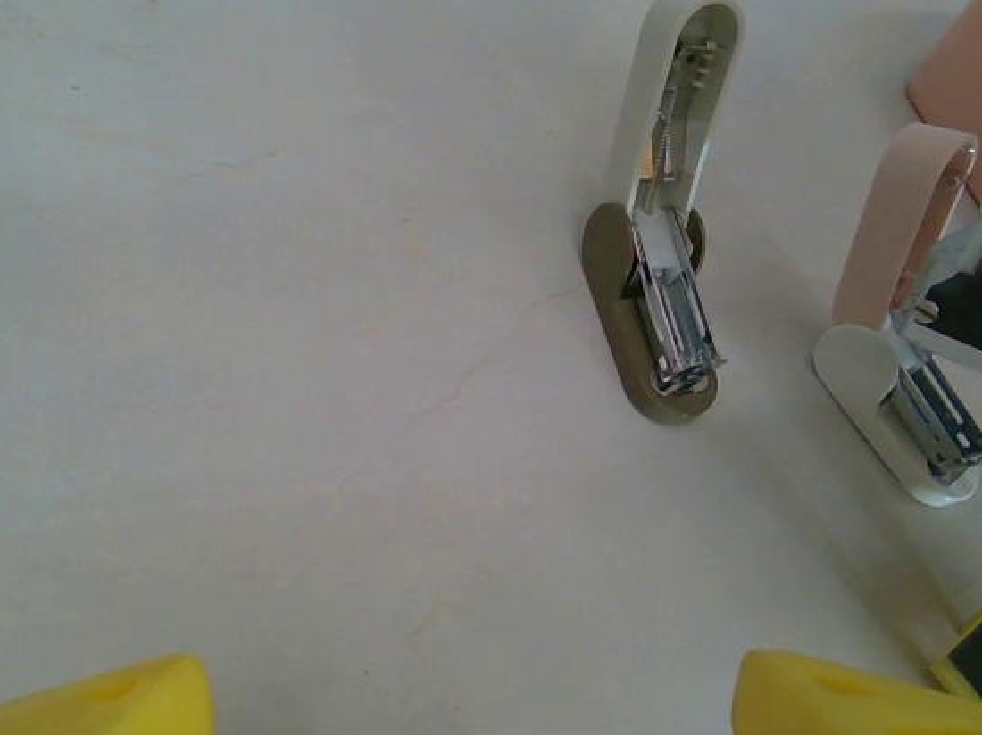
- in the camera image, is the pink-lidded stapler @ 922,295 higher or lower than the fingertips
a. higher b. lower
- a.
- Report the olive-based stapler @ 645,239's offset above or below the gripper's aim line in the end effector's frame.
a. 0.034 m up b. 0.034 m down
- a.
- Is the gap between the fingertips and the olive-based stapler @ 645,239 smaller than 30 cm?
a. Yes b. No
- a.
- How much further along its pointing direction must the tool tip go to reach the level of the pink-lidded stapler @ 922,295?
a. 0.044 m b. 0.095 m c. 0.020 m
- b.
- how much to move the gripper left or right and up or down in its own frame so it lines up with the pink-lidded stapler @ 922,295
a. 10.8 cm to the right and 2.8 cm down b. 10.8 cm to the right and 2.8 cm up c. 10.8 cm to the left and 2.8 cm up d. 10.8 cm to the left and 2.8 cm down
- b.
